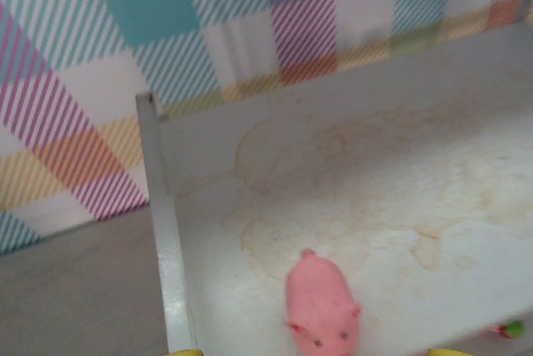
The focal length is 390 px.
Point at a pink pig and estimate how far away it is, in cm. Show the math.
Location: (321, 310)
Edges: (288, 326), (351, 292)
Size in the image = sqrt((351 - 288)^2 + (326 - 292)^2) = 72 px
Actual size: about 3.1 cm
Depth = focal length * actual size / size in the image = 390 * 3.1 / 72 = 16.8 cm
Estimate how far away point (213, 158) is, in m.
0.247
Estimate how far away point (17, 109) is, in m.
0.462
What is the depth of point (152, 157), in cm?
21.9
